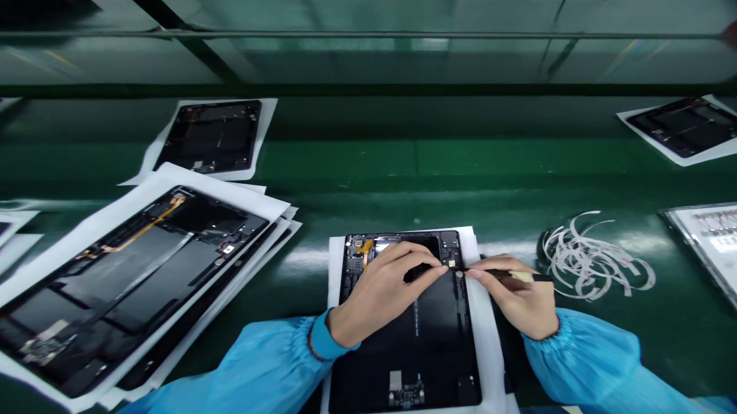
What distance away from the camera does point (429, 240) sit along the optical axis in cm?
23.9

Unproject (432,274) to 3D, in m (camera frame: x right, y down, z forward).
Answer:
(0.074, 0.105, 0.201)

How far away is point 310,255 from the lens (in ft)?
1.000

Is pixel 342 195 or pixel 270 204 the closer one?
pixel 270 204

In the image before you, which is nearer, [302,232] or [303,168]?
[302,232]

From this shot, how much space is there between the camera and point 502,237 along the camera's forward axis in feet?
0.758

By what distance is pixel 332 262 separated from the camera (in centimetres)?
26.8

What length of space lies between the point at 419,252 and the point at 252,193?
26.2cm

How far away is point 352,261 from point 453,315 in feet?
0.504

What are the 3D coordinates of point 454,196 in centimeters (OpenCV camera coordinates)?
(14.0, -2.3, 27.5)

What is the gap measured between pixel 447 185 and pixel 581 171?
0.851ft

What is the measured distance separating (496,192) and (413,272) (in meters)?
0.213

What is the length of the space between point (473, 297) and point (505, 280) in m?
0.050

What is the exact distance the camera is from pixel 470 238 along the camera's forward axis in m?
0.226

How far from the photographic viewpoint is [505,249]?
22.5 cm

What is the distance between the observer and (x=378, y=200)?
31.1 centimetres

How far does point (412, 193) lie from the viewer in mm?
298

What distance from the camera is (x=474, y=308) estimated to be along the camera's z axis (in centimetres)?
19.4

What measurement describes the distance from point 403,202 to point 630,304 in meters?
0.364

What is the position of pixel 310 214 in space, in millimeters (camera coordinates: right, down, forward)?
(-85, 17, 337)

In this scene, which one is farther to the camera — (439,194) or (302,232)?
(302,232)

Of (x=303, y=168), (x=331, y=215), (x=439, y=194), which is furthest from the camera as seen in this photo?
(x=303, y=168)

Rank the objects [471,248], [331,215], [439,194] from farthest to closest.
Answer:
[331,215]
[439,194]
[471,248]
